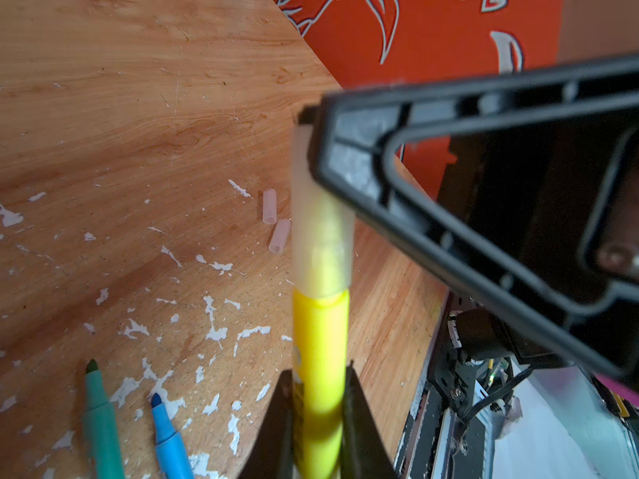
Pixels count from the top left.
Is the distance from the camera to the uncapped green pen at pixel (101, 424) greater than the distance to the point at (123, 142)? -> No.
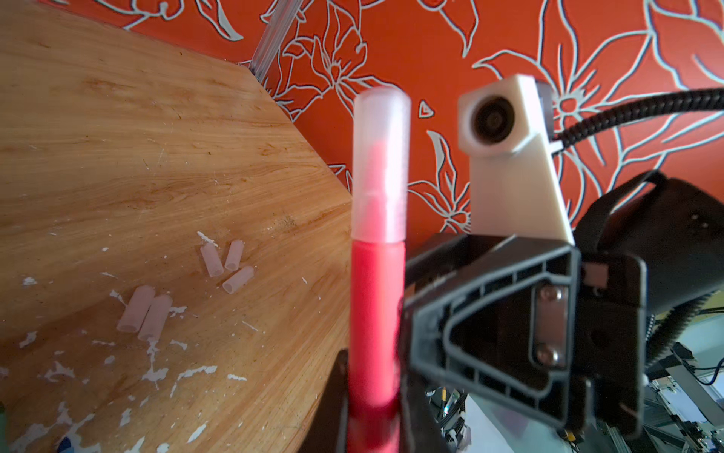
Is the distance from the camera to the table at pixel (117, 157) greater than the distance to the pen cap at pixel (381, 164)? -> Yes.
